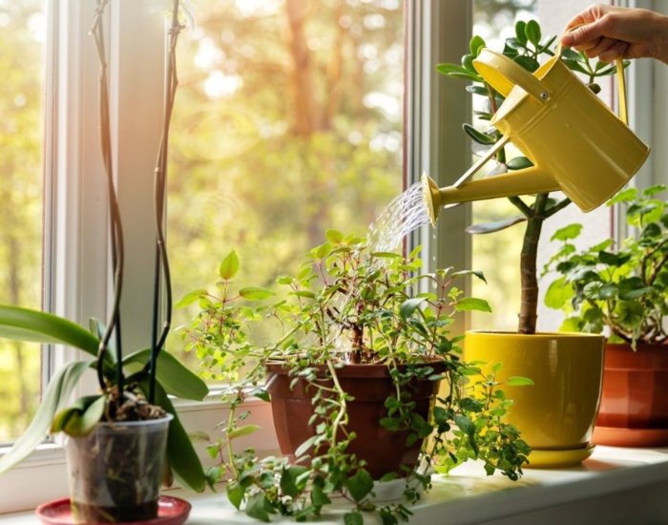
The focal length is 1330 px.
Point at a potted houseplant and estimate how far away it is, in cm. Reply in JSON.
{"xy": [529, 345], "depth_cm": 164.5}
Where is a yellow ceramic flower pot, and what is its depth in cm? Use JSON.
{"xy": [552, 391], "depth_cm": 164.6}
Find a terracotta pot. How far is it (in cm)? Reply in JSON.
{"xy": [359, 414], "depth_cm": 142.5}
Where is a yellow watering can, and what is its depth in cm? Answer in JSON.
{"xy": [550, 138], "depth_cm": 145.0}
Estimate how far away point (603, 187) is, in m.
1.47
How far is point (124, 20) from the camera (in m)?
1.49
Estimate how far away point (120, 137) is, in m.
1.49
